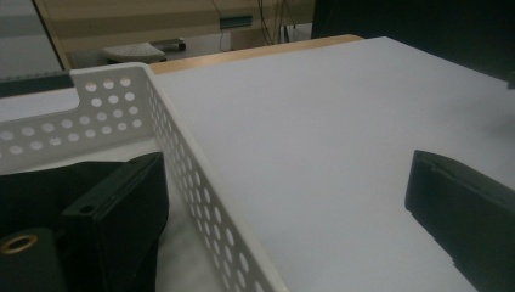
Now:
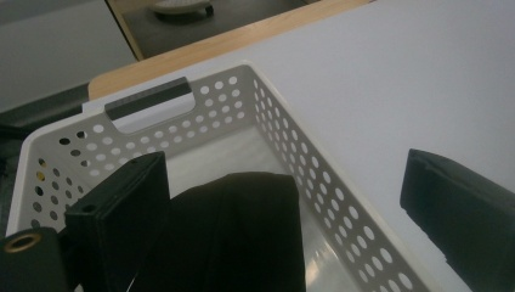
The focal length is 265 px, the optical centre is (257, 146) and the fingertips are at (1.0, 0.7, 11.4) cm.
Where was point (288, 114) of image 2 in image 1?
[171, 117]
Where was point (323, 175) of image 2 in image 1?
[196, 177]
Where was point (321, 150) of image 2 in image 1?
[194, 148]
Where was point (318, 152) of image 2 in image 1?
[191, 151]
